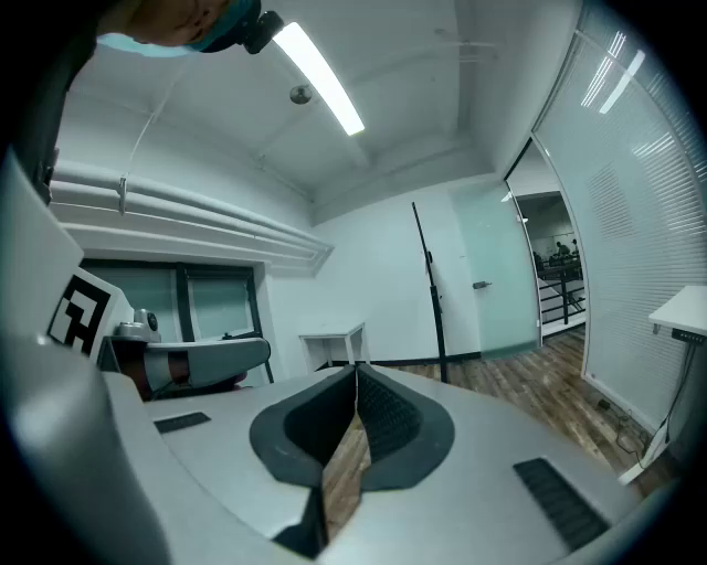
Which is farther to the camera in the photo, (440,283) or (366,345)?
(366,345)

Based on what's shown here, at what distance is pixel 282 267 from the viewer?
2275 millimetres

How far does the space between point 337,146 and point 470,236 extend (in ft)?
7.617

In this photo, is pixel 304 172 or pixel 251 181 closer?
pixel 251 181

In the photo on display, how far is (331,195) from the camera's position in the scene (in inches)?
111.00

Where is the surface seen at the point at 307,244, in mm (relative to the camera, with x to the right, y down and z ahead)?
(-728, -572, 2410)

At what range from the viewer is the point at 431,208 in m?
2.116

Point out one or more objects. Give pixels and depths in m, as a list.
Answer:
- dark pole (433, 296): 0.967 m

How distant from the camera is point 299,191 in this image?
8.812ft

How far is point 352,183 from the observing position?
2656 millimetres

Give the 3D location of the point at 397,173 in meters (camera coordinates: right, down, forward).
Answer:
(0.662, -1.760, 2.372)

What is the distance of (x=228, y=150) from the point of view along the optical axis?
58.01 inches

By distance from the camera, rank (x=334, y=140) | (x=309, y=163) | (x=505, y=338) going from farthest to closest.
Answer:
1. (x=309, y=163)
2. (x=334, y=140)
3. (x=505, y=338)

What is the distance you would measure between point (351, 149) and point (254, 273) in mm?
2298

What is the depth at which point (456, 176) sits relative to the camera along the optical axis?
6.533ft

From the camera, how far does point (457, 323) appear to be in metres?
2.003

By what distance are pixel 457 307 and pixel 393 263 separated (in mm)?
1070

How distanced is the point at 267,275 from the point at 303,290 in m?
0.714
